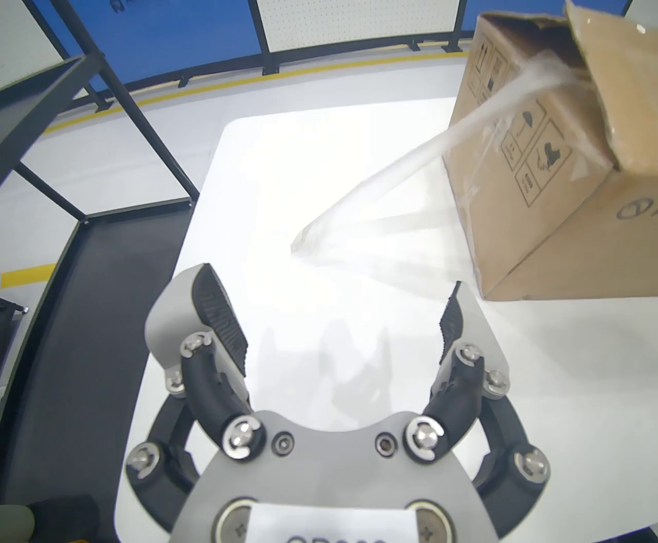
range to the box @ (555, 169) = 5.8 inches
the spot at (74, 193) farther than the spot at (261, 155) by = 38.9 inches
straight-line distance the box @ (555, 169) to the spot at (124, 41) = 110.2 inches
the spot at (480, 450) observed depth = 7.5 inches
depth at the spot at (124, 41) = 64.1 inches
